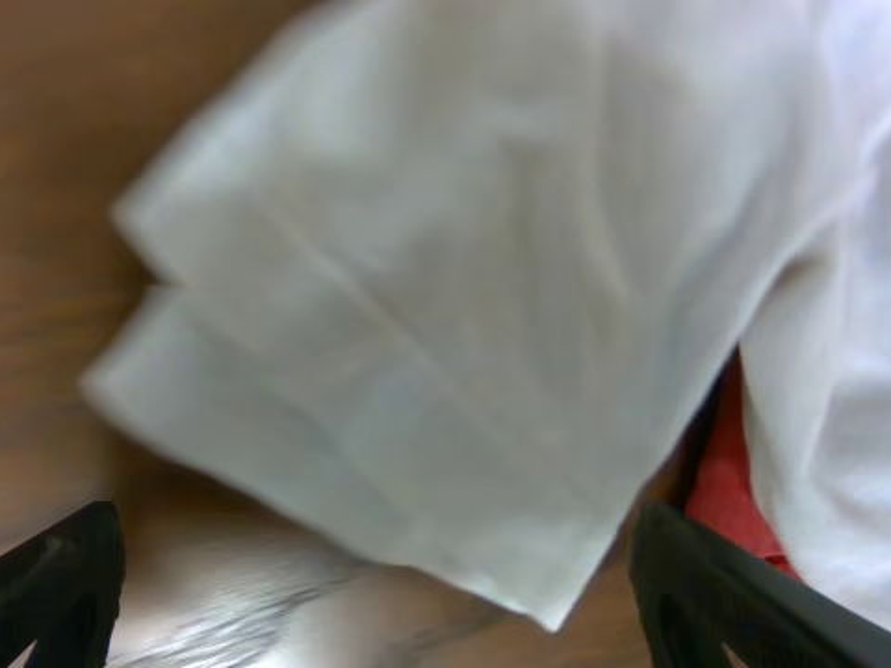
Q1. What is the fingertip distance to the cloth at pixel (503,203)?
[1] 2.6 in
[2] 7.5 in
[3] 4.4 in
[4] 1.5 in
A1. [1]

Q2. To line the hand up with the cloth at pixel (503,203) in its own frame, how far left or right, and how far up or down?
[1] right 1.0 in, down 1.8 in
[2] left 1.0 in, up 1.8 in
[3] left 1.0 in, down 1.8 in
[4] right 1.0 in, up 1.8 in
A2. [4]

